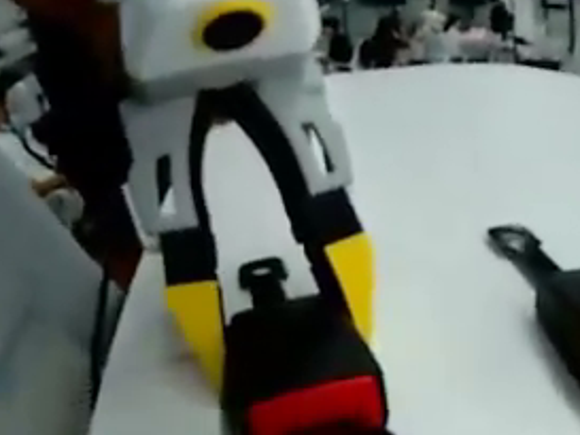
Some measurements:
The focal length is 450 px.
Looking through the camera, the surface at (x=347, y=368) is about 138 millimetres away.
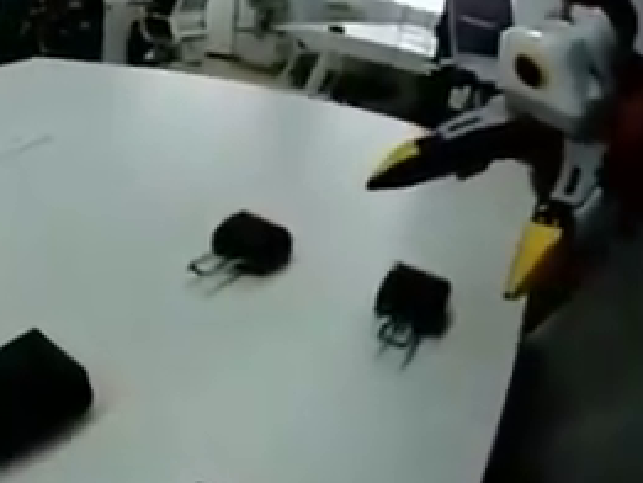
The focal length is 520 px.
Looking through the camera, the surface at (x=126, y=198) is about 451 millimetres away.
